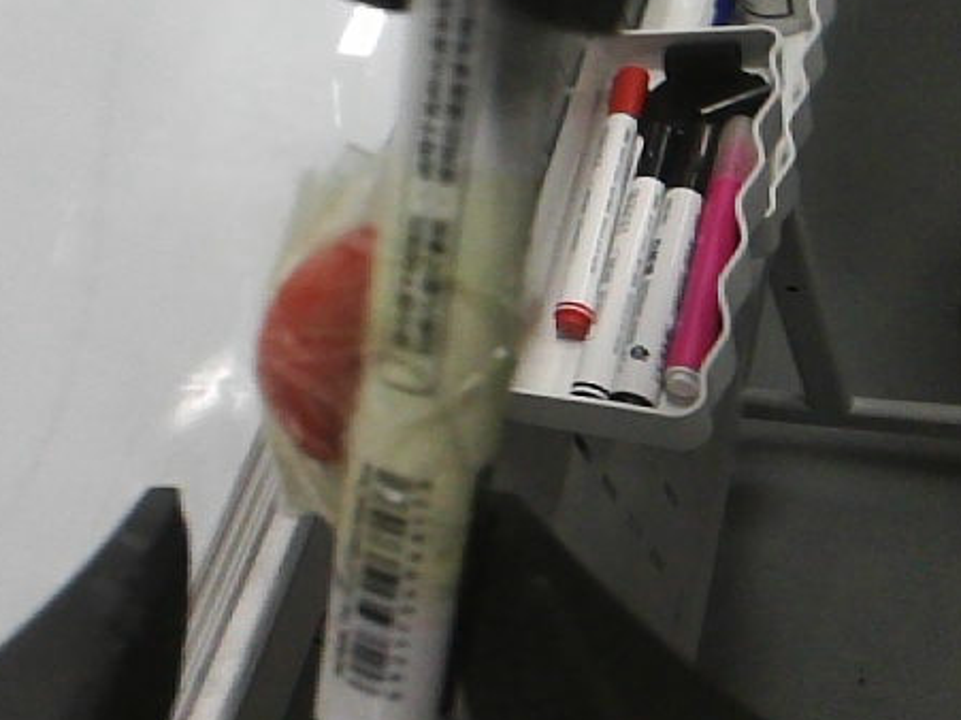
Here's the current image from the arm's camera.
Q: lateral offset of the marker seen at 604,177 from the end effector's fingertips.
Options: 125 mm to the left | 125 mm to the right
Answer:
125 mm to the right
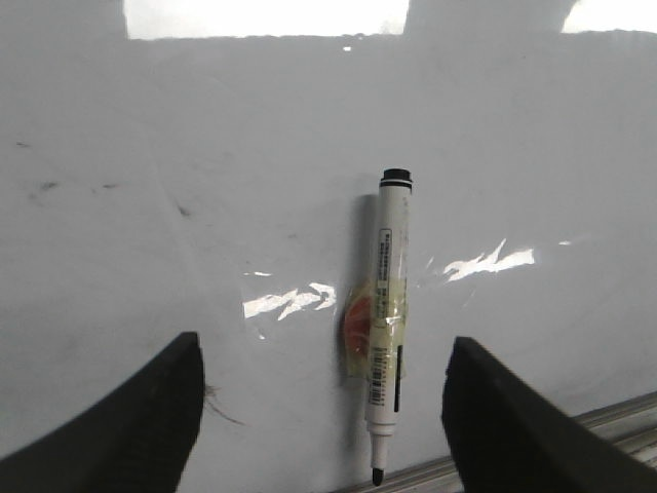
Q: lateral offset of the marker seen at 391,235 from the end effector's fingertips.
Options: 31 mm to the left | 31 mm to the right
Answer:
31 mm to the right
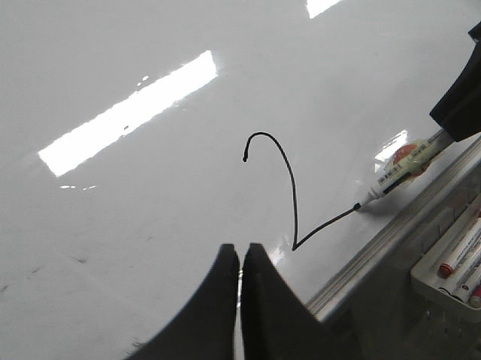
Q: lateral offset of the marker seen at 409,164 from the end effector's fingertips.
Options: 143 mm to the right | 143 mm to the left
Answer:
143 mm to the right
